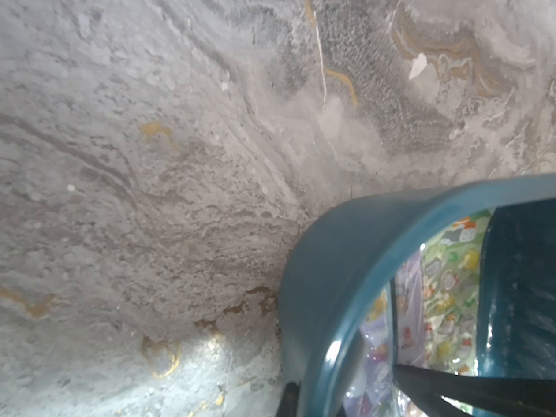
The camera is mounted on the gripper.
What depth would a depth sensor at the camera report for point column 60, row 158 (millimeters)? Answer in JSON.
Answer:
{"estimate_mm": 96}
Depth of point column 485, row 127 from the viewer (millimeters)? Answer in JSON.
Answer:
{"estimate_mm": 150}
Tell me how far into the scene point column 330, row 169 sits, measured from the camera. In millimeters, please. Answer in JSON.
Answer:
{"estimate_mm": 124}
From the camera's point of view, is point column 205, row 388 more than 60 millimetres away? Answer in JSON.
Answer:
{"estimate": true}
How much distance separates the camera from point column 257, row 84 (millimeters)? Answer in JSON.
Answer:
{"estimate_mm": 110}
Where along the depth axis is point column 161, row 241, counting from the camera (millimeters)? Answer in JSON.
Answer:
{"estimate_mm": 107}
